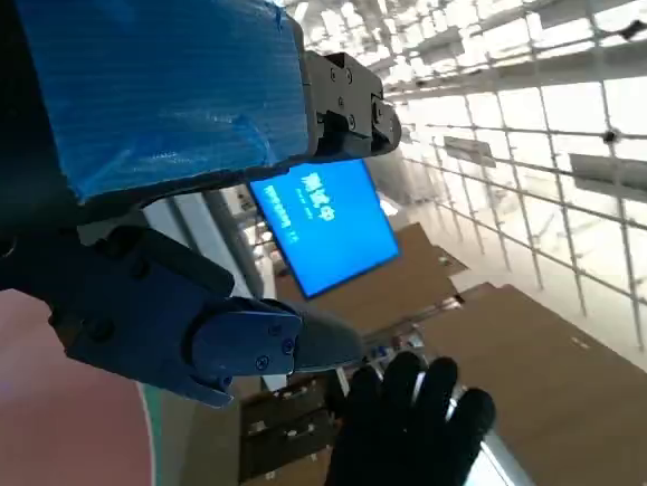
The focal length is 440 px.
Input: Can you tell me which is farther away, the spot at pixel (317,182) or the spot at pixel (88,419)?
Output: spot at pixel (317,182)
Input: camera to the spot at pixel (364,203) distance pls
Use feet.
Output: 4
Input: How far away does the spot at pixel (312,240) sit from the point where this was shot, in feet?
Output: 4
